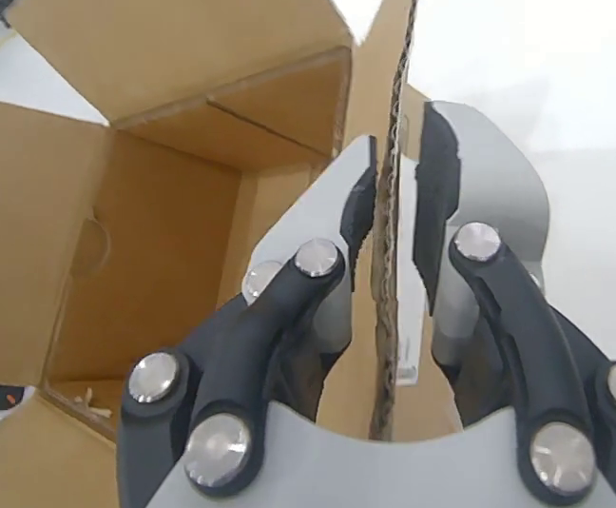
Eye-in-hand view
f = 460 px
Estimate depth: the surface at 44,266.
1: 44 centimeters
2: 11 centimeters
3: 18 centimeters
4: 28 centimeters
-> 1
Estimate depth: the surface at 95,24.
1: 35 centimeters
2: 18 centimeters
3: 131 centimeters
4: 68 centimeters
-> 1
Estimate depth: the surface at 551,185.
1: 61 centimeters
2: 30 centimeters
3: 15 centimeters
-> 2
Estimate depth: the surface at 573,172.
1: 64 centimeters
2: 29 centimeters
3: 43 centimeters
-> 2
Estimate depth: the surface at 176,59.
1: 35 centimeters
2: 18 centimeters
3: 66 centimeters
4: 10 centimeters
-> 1
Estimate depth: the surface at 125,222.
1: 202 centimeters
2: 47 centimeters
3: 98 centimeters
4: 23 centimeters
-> 2
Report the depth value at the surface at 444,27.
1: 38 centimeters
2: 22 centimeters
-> 1
